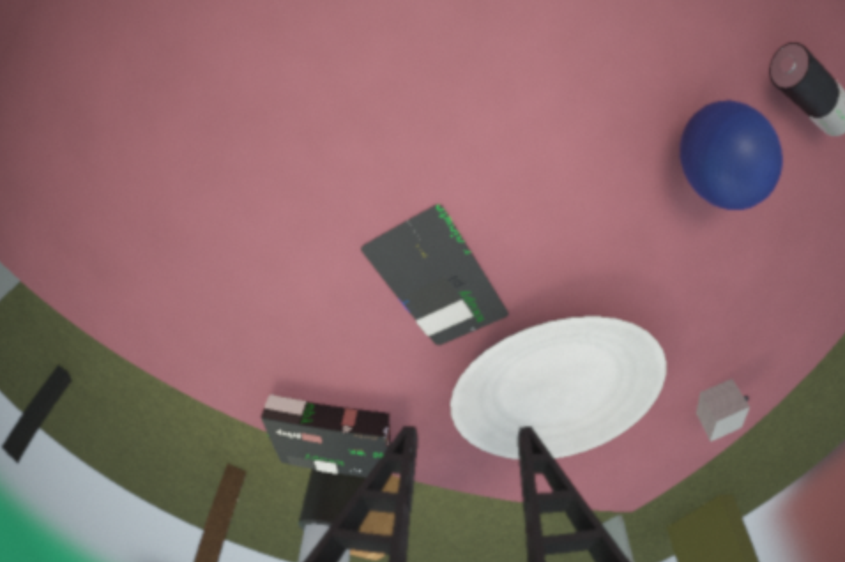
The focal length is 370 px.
The forward distance from the fingertips along the gripper's pointing direction to the battery is 0.084 meters.
Depth-wise, along the approach, the block seen at <722, 409> lies in front of the fingers by 0.083 meters.
Straight-line range from the fingertips to the plate seen at <559, 386>: 0.157 meters.
Straight-line range from the fingertips to the spot at pixel <810, 85>: 0.245 meters.
Horizontally, the card is offset from the gripper to the left.
